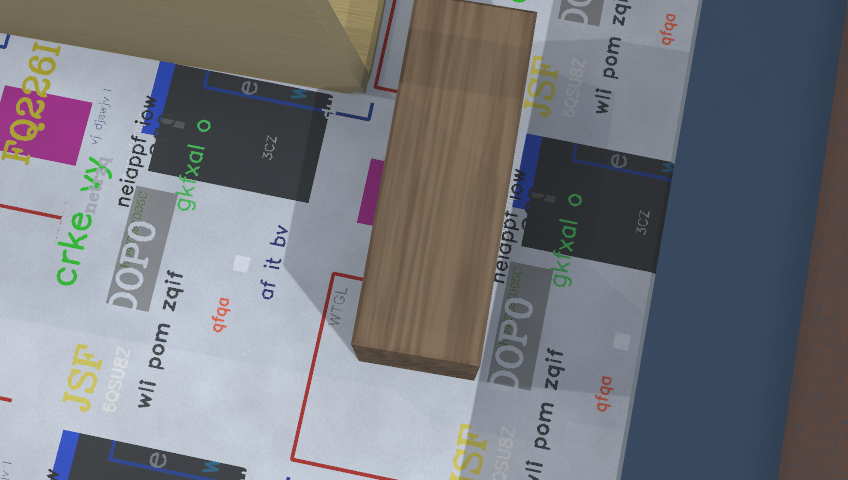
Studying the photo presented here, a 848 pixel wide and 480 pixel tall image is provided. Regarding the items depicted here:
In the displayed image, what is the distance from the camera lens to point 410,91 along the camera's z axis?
0.46 meters

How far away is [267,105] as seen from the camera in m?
0.52

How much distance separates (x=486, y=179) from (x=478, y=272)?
3.4 cm

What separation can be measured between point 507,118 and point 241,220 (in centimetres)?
12.2

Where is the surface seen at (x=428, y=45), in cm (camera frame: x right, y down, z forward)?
(0.2, -7.2, 46.4)

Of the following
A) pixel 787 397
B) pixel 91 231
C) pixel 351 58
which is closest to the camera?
pixel 351 58

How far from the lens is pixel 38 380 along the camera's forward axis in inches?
19.54

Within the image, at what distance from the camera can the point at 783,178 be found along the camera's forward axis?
1234mm

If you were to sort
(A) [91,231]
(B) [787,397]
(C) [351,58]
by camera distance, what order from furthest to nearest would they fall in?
1. (B) [787,397]
2. (A) [91,231]
3. (C) [351,58]

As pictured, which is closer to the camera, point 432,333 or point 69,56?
point 432,333

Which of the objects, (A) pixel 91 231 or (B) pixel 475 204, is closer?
(B) pixel 475 204

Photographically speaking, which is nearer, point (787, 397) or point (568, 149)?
point (568, 149)

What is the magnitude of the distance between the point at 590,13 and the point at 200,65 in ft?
0.54

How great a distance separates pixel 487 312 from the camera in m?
0.45

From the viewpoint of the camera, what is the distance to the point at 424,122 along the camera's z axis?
45.8 centimetres

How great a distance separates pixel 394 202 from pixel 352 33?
0.10m

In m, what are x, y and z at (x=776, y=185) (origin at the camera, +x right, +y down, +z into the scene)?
(0.346, -0.053, 1.232)

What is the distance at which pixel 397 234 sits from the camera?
0.45 metres

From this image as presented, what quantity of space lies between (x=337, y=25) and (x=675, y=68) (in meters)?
0.19

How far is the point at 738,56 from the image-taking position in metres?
1.26

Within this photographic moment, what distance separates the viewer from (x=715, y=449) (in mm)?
1180

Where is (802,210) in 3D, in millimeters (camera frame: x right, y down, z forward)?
(370, -29, 1227)

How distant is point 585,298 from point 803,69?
839 millimetres
